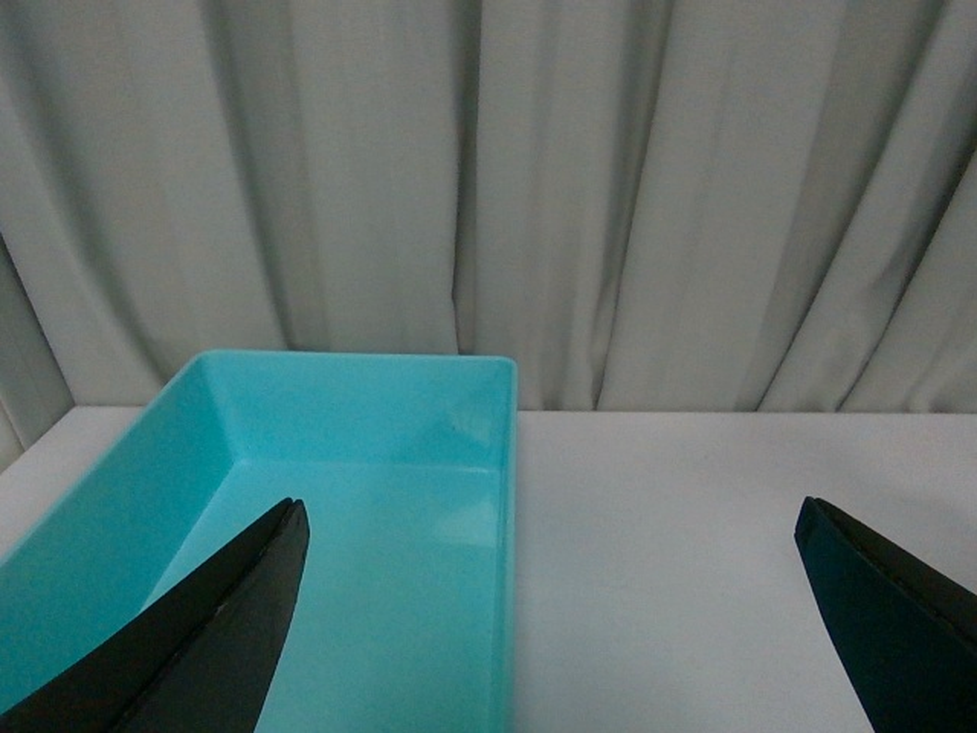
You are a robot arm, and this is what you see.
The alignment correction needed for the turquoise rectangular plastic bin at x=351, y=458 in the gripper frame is 0.119 metres to the left and 0.236 metres down.
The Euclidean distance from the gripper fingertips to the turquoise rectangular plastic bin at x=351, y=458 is 0.412 metres.
